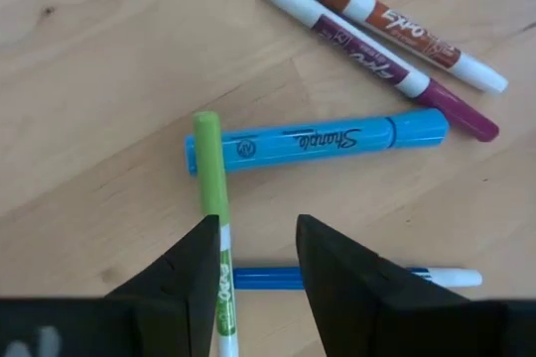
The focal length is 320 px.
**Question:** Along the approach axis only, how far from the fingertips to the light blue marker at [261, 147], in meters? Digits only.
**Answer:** 0.039

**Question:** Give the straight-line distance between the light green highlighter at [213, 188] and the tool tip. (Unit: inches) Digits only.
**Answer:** 1.2

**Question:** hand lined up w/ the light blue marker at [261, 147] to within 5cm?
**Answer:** yes

